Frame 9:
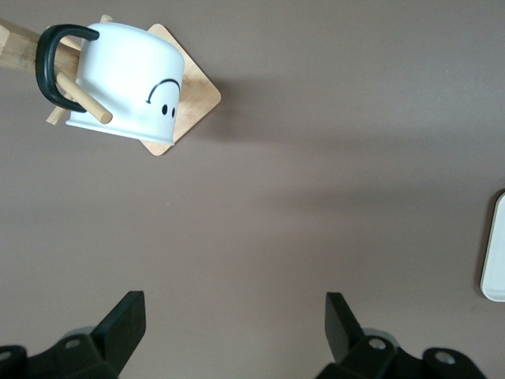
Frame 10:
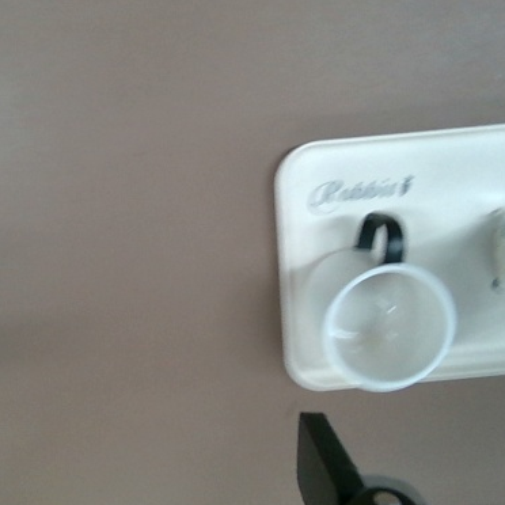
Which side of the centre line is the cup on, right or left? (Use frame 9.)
left
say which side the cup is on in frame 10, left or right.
right
